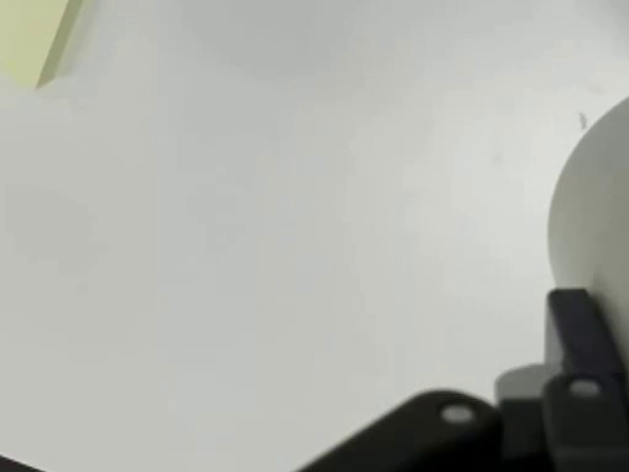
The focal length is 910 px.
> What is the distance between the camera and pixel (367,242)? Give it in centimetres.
Around 35.7 centimetres
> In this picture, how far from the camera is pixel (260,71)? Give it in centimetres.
Around 32.7 centimetres
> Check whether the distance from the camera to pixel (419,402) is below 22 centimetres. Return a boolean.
True
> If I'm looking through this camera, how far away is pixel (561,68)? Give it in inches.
Around 11.1 inches
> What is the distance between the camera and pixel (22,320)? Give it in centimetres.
Around 47.7 centimetres
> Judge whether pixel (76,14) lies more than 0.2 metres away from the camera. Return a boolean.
True
